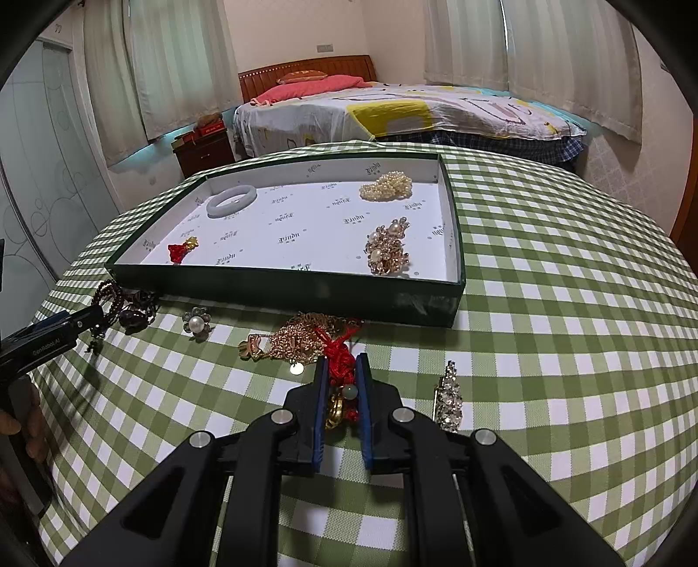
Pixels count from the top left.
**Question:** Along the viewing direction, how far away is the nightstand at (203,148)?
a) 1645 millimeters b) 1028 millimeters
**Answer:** a

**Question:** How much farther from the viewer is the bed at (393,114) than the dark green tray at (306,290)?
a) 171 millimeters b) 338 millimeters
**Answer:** b

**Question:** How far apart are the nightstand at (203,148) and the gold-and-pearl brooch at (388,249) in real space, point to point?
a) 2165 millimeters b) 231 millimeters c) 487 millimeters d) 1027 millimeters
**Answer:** a

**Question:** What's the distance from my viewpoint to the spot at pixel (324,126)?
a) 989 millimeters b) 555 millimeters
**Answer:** b

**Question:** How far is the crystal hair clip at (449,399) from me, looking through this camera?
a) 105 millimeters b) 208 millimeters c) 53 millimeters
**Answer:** a

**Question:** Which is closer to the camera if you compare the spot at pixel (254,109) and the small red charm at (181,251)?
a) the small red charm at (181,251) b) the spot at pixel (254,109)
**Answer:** a

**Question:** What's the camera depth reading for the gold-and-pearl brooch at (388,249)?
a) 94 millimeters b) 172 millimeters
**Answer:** b

